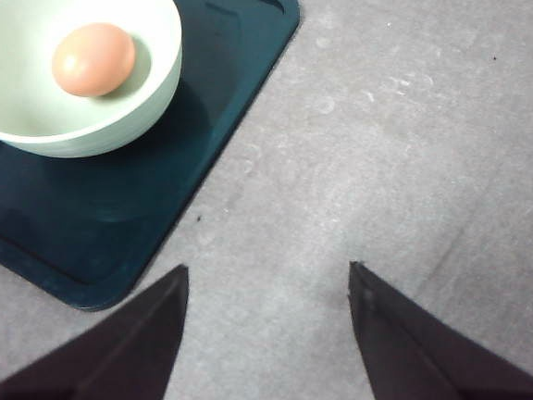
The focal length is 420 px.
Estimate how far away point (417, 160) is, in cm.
26.7
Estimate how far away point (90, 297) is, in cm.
23.0
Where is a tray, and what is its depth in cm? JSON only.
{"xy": [79, 226], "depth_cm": 25.3}
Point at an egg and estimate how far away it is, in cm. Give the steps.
Location: (93, 59)
Edge pixels: (52, 60), (134, 60)
Apparent span = 134 - 52 = 82 px
Actual span: about 5.0 cm
Distance = focal length * actual span / apparent span = 420 * 5.0 / 82 = 25.6 cm
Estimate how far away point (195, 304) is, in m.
0.234
